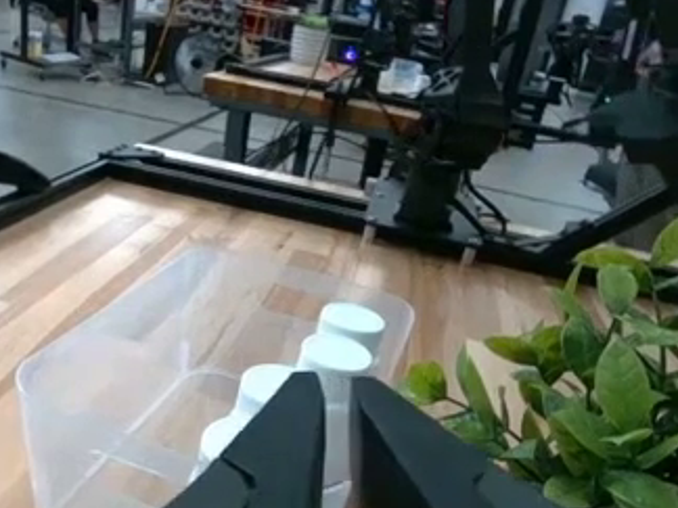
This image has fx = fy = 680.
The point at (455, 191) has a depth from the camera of 737mm.
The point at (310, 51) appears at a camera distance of 2209mm.
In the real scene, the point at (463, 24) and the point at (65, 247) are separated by 435mm, point to point.
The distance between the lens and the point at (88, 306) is 483mm.
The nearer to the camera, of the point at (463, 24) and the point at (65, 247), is the point at (65, 247).
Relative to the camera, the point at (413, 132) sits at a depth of 738mm.
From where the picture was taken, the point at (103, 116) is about 4289mm away.
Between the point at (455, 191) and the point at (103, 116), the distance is 3996mm.
